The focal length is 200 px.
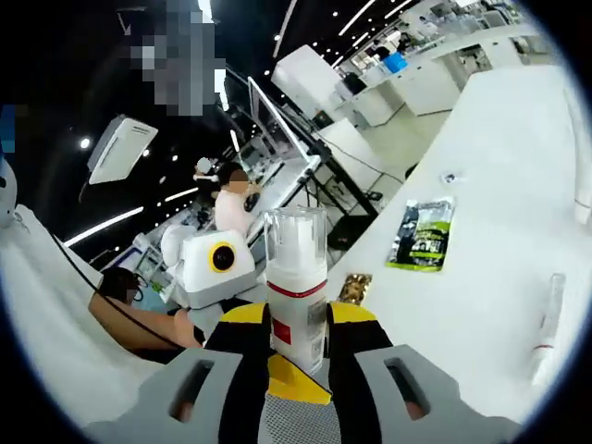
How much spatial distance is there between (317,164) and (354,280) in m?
0.26

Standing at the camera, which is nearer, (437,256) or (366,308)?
(437,256)

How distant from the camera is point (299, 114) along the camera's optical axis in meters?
4.93

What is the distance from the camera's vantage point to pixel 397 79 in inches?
76.60

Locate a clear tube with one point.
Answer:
(548,324)

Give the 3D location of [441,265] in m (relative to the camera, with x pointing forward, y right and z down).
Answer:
(0.226, 0.214, 0.071)

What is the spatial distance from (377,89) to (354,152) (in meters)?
2.12

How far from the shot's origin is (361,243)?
16.20 inches

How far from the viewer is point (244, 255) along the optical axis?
177 millimetres

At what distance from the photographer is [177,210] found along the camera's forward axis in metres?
4.46

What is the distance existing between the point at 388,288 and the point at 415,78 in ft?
9.04

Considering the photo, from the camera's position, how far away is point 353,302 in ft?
1.02

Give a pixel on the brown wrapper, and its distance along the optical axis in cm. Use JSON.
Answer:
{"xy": [355, 286], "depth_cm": 33.7}

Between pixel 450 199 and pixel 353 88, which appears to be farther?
pixel 353 88

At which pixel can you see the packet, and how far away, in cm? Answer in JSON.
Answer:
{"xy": [421, 236], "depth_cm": 29.4}

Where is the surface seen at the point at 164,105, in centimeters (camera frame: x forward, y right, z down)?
(206.5, -199.8, -168.3)

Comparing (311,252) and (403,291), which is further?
(403,291)

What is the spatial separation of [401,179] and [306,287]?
6.263 ft

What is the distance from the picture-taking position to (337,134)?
174.3 centimetres

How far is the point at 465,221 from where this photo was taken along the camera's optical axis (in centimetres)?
23.3

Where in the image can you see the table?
[491, 286]
